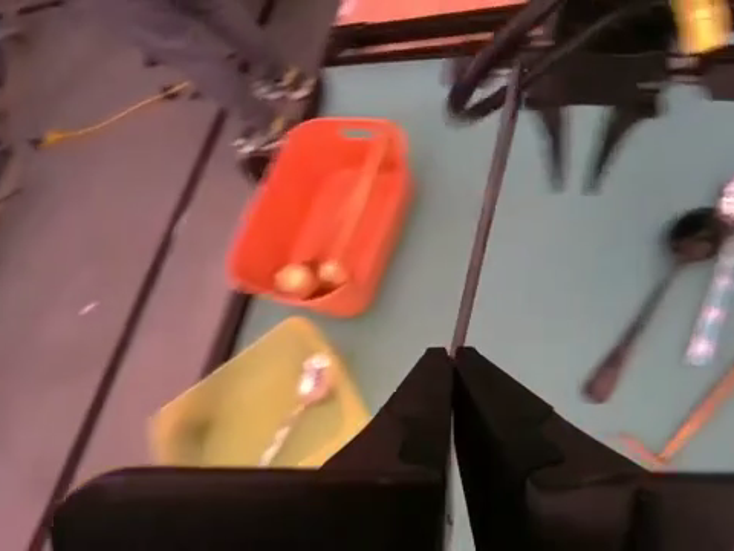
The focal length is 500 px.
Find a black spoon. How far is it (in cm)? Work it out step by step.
Location: (696, 230)
Endpoints: (582, 388), (715, 210)
Size in the image = sqrt((715 - 582)^2 + (388 - 210)^2) = 222 px
Actual size: about 19.0 cm
Distance from the camera = focal length * actual size / size in the image = 500 * 19.0 / 222 = 42.8 cm
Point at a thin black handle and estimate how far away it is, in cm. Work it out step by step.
Location: (601, 383)
Endpoints: (591, 400), (675, 265)
Size in the image = sqrt((675 - 591)^2 + (400 - 265)^2) = 159 px
Actual size: about 13.6 cm
Distance from the camera = focal length * actual size / size in the image = 500 * 13.6 / 159 = 42.8 cm
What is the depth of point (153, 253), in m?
1.949
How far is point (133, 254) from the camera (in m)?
1.990
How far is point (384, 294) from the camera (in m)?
0.509
